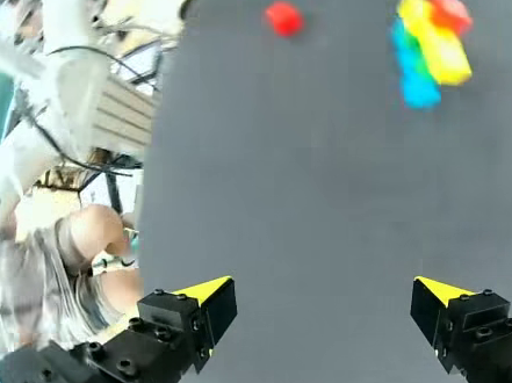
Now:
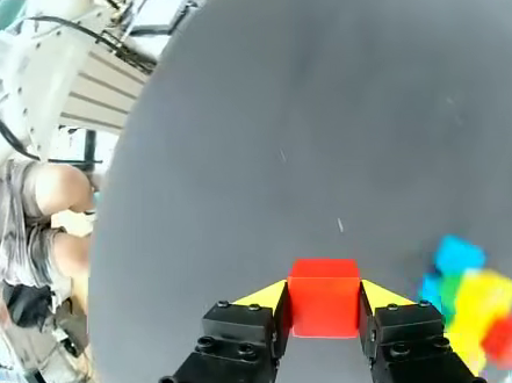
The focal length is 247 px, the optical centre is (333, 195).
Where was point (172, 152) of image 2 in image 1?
[214, 54]
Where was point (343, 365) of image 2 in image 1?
[382, 146]
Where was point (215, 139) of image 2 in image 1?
[240, 37]
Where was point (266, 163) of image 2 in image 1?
[273, 34]
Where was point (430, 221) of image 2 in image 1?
[379, 32]
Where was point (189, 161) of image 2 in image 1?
[227, 52]
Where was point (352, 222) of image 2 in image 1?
[332, 42]
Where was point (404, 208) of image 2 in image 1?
[359, 29]
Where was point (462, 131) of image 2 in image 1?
out of view
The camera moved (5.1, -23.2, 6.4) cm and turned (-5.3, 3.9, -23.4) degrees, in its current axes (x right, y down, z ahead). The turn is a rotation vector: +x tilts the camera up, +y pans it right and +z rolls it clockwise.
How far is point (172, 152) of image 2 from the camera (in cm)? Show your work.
Match in image 1: (214, 54)
Lens distortion: too large to triangulate
Estimated depth ≈ 17.1 cm
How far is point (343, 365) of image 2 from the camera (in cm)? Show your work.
Match in image 1: (382, 146)
Lens distortion: too large to triangulate
Estimated depth ≈ 20.9 cm
